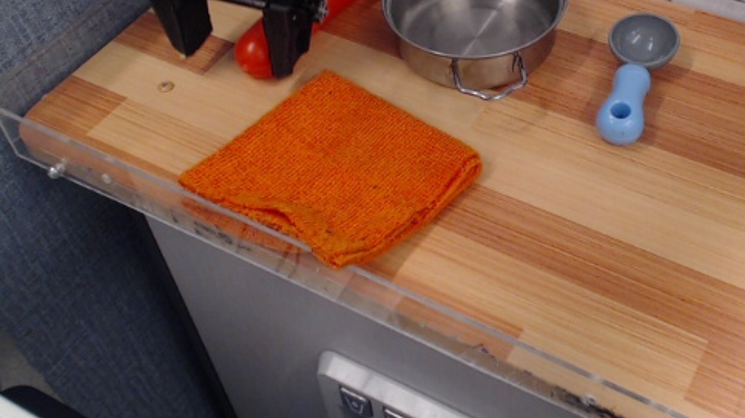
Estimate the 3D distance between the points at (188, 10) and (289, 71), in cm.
6.3
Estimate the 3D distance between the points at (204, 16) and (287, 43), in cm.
7.0
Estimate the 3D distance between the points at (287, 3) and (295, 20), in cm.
1.1
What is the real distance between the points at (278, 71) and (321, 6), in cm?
4.6
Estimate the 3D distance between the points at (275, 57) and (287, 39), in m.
0.02
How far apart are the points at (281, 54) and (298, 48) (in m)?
0.02
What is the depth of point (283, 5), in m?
0.46
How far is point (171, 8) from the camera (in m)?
0.48
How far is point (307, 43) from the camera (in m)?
0.50
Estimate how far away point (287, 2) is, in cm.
45.8
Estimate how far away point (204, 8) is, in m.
0.51
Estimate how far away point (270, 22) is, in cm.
46.3
